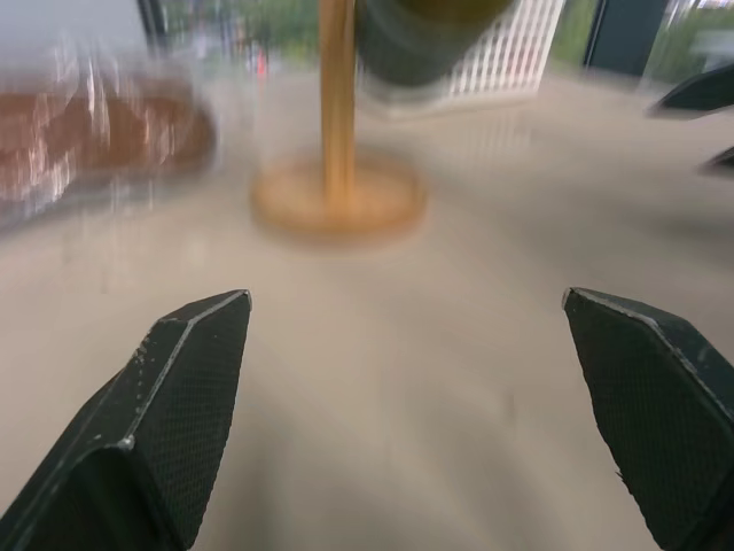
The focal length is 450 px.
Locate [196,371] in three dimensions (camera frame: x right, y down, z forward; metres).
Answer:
(-0.027, 0.015, 0.072)

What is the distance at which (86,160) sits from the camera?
10.96 inches

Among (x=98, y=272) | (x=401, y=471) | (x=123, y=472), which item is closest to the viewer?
(x=123, y=472)

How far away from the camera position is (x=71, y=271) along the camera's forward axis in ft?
0.797

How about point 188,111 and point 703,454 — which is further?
point 188,111

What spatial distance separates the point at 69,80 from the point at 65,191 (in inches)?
2.64

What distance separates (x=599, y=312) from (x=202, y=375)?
2.88 inches

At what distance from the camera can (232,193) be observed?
0.329 m

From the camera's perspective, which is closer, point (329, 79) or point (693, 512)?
point (693, 512)

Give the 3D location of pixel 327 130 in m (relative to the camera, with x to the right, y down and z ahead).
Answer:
(-0.026, -0.096, 0.295)

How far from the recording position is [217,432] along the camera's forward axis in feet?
0.259

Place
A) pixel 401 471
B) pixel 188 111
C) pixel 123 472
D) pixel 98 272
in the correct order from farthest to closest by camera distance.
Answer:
pixel 188 111 > pixel 98 272 > pixel 401 471 > pixel 123 472

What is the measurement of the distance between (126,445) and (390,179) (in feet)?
0.954

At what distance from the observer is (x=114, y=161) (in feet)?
0.952

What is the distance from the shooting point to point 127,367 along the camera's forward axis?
0.065 m

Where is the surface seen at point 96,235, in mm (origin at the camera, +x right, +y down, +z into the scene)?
(-166, -25, 275)

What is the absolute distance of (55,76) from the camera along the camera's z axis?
0.271 meters

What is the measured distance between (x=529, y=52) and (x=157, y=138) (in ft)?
1.467

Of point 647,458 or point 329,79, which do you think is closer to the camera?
point 647,458

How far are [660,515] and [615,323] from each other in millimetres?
31

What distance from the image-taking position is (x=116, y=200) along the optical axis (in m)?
0.311

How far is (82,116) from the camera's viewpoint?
0.273 metres

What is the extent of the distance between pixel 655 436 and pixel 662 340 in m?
0.015
